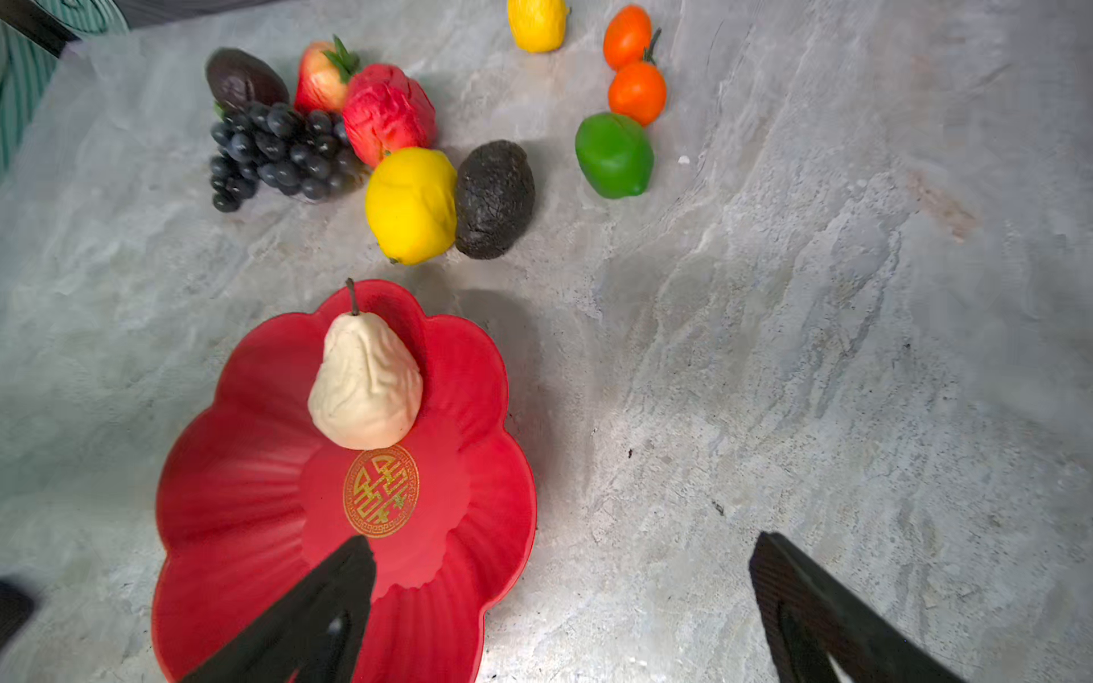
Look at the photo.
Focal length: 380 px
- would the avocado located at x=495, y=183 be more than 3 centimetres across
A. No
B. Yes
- B. Yes
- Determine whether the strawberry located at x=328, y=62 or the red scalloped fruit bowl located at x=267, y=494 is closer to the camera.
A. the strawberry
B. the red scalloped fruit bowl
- B. the red scalloped fruit bowl
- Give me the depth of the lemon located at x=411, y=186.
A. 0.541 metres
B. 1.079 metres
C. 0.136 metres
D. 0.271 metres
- D. 0.271 metres
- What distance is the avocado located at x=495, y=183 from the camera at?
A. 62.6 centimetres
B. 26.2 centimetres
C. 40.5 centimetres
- B. 26.2 centimetres
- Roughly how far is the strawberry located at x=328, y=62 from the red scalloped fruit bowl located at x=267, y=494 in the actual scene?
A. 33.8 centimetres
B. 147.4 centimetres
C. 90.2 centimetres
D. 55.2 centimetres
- A. 33.8 centimetres
